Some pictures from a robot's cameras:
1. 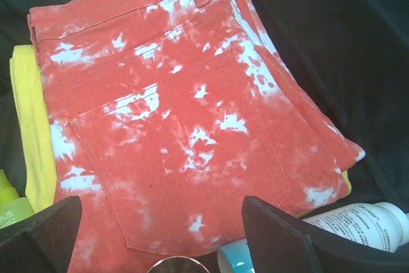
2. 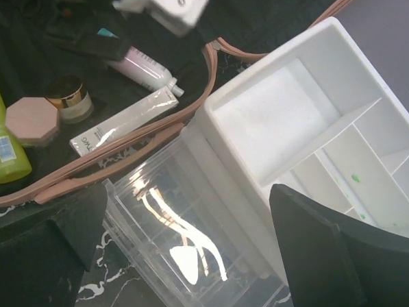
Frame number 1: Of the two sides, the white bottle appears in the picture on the right.
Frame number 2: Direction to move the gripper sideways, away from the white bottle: right.
